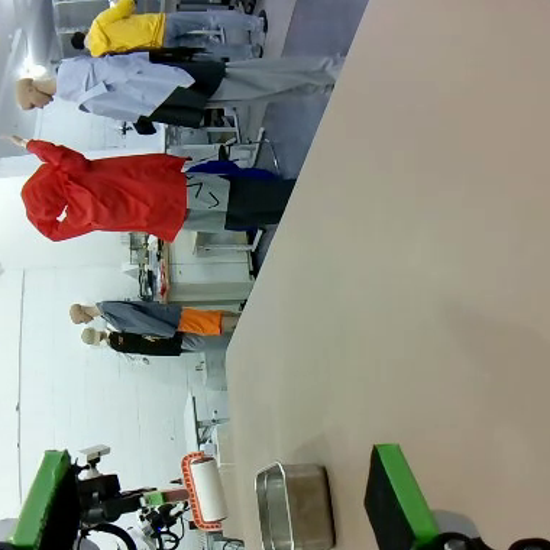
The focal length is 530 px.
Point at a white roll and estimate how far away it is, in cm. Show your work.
Position in the image: (206, 478)
Edge pixels: (201, 458), (216, 520)
Apparent size = sqrt((216 - 201)^2 + (520 - 458)^2) = 64 px
Actual size ≈ 10.6 cm
Depth = focal length * actual size / apparent size = 530 * 10.6 / 64 = 87.8 cm
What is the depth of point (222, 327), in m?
4.457
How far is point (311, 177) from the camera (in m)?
0.626
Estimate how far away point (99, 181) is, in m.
2.406
